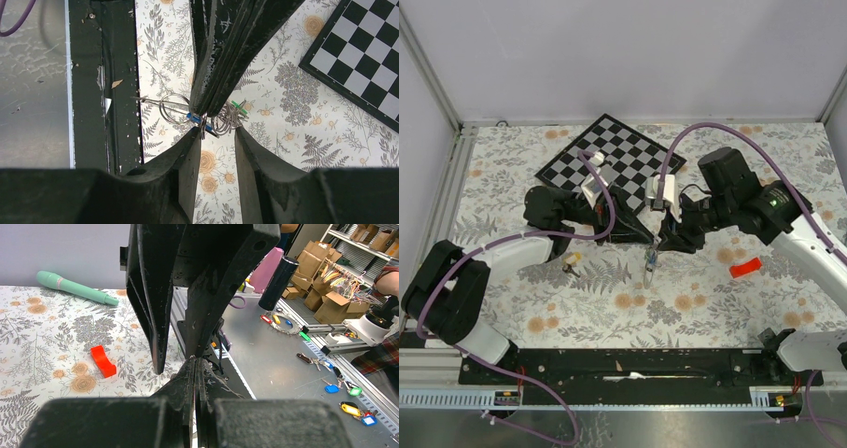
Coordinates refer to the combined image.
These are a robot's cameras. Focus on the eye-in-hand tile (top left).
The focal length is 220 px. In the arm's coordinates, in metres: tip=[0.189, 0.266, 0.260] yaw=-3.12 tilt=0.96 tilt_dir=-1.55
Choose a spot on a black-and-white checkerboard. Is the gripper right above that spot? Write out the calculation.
Black-and-white checkerboard: pixel (378, 45)
Where the gripper would land: (218, 125)
Gap right in the picture ~ 0.287 m
Gap up in the picture ~ 0.141 m
Picture right, in the arm's axes = (cos(yaw), sin(yaw)) = (cos(-3.12), sin(-3.12)) = (-1.000, -0.022)
Picture up, in the arm's axes = (-sin(yaw), cos(yaw)) = (0.022, -1.000)
Move = gap right * picture right + gap up * picture up = 0.287 * (-1.000, -0.022) + 0.141 * (0.022, -1.000) = (-0.284, -0.147) m
Target = tip + move = (0.189, 0.266) + (-0.284, -0.147) = (-0.095, 0.119) m
Length of the move = sqrt((-0.284)**2 + (-0.147)**2) = 0.320 m
Lined up (within 0.02 m)? 0.320 >= 0.02, so no
